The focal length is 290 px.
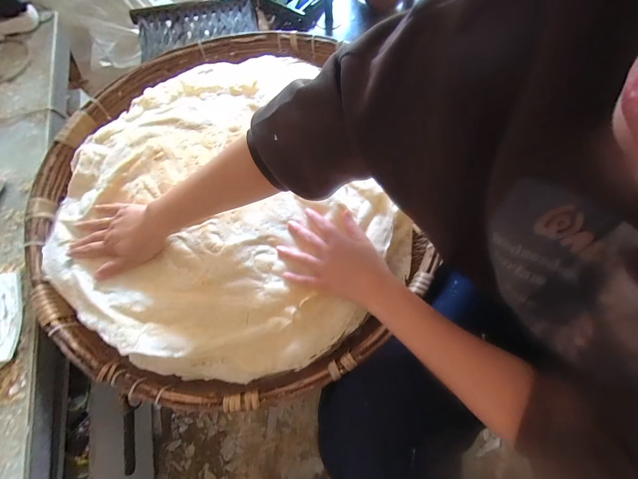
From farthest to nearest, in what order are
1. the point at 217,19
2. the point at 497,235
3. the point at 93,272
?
the point at 217,19
the point at 93,272
the point at 497,235

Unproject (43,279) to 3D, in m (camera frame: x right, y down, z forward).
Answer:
(-0.420, 0.060, 0.436)

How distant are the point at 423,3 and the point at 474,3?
0.036m

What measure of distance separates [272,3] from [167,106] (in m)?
0.903

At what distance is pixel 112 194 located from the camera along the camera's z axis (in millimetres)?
469

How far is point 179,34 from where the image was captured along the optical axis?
75.3 centimetres

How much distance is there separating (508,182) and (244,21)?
82.0 centimetres

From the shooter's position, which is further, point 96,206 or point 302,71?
point 302,71

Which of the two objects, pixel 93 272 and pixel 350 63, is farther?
pixel 93 272

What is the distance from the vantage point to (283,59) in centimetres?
60.6

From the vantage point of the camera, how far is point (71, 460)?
59.1 cm

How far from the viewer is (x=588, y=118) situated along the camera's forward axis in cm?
17.1

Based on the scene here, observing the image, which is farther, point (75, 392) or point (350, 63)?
point (75, 392)

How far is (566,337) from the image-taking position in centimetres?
26.5

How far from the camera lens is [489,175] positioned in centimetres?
23.0

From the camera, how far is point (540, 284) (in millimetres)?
259

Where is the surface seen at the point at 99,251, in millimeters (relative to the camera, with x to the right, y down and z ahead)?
(-331, 18, 429)

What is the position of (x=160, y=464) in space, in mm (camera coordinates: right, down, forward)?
(-397, 562, 715)

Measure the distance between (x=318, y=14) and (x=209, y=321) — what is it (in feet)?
4.163

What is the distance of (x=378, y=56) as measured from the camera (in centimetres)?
22.3

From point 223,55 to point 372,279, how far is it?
0.597 metres

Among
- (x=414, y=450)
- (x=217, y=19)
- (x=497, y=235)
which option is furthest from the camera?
(x=217, y=19)

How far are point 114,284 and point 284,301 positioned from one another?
0.252m
